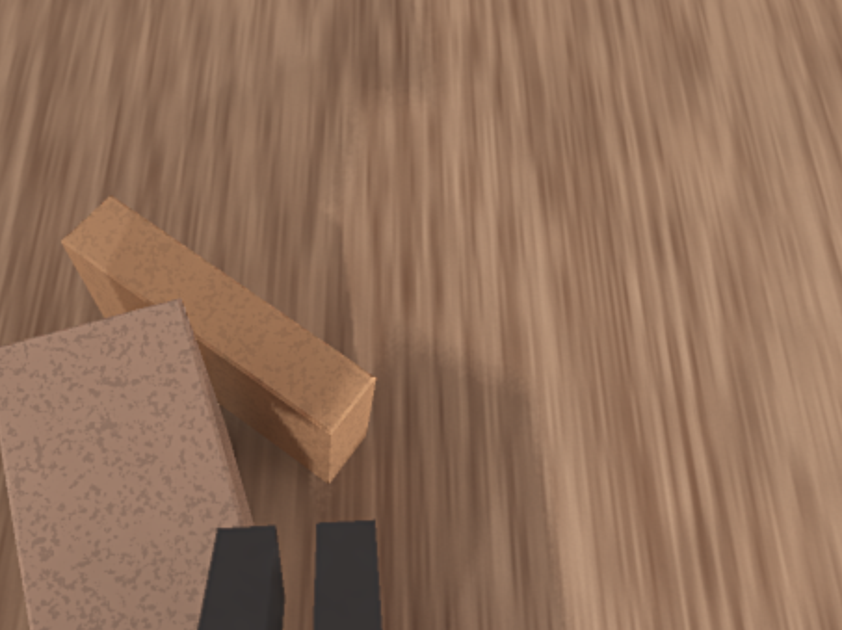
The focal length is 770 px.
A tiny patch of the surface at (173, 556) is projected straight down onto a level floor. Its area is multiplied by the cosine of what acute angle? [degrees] roughly 0°
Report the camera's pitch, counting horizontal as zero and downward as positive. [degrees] roughly 62°
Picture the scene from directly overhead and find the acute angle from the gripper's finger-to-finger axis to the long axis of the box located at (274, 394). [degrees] roughly 39°
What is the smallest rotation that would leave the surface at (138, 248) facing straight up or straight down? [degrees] roughly 0°
